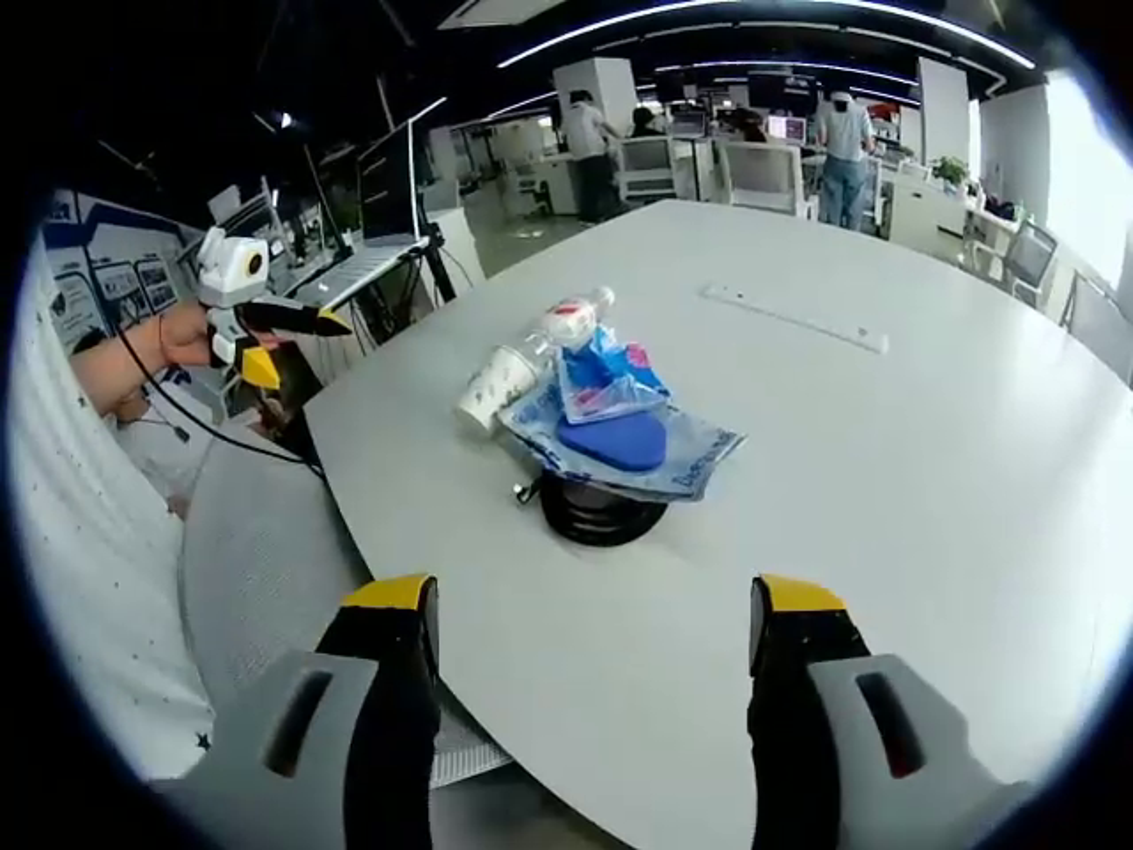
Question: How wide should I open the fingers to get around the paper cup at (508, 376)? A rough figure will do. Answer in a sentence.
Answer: The true width of the paper cup at (508, 376) is 46 millimetres.

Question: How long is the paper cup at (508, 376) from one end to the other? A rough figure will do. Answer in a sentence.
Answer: The longest measurement of the paper cup at (508, 376) is around 89 millimetres.

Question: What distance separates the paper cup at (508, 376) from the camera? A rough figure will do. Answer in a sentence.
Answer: The camera sees the paper cup at (508, 376) at a depth of 379 millimetres.

